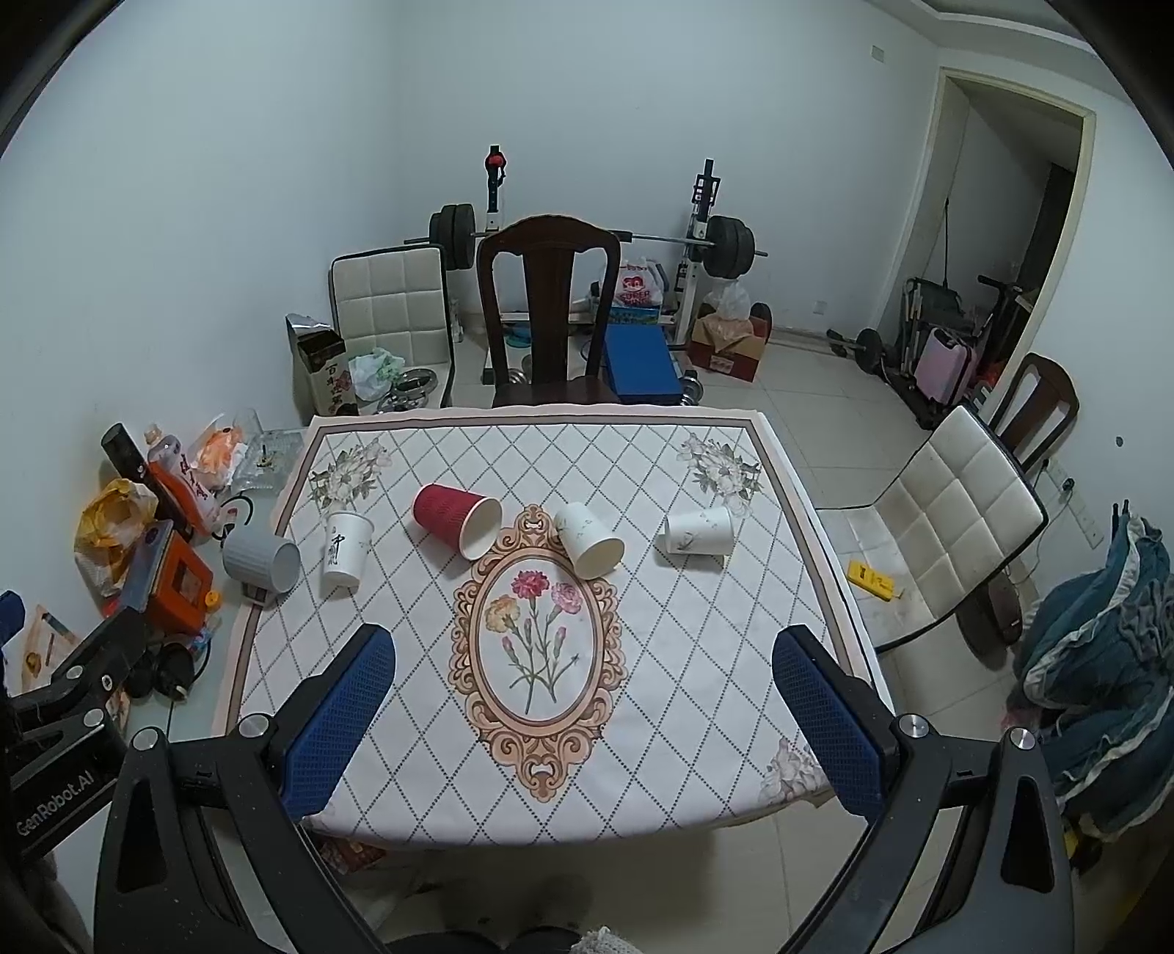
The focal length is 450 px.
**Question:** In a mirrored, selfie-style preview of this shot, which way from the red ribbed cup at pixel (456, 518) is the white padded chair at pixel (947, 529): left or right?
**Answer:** Left.

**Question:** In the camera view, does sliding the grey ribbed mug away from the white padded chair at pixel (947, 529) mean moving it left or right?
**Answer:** Left.

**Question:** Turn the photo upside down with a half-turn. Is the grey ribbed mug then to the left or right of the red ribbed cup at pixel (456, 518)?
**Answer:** Right.

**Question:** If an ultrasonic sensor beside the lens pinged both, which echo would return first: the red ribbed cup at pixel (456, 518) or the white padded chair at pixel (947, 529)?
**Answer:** The red ribbed cup.

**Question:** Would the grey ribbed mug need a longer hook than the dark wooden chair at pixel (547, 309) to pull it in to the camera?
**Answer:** No.

